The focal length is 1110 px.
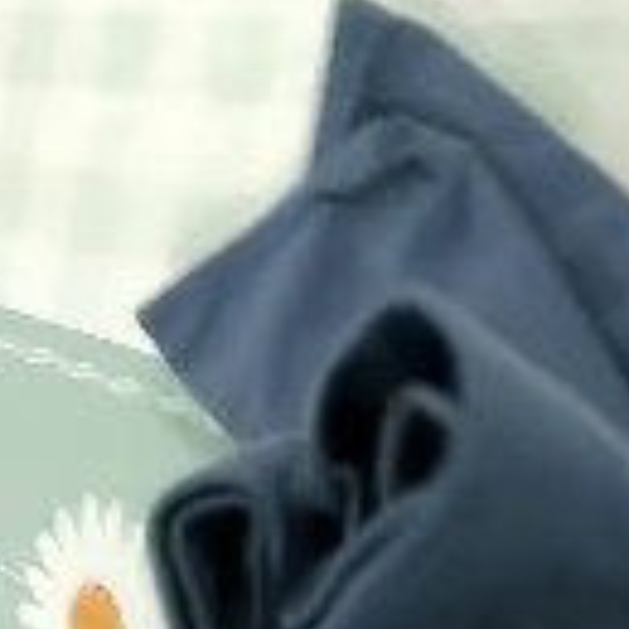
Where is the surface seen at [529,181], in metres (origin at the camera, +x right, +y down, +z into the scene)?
(0.075, -0.046, 0.401)

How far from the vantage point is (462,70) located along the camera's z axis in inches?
16.82

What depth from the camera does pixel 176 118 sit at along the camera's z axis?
54.4 cm

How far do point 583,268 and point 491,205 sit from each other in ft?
0.14

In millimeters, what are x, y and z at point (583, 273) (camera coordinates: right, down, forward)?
(89, -13, 381)

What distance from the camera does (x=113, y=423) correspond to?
542 mm

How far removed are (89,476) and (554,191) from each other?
0.28 m

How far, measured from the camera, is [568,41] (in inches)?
16.03

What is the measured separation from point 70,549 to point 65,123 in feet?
0.74

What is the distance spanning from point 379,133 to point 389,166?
0.01 metres

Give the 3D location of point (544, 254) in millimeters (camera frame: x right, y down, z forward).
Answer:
(78, -20, 388)

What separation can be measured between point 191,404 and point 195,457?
2.5 centimetres

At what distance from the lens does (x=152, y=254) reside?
0.54m

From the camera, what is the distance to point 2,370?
23.97 inches

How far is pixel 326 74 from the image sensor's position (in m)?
0.47

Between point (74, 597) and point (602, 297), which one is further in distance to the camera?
point (74, 597)

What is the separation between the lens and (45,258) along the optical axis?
1.956 ft

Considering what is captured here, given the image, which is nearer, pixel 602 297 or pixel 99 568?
pixel 602 297

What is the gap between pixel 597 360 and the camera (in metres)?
0.37

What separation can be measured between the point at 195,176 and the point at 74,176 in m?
0.09
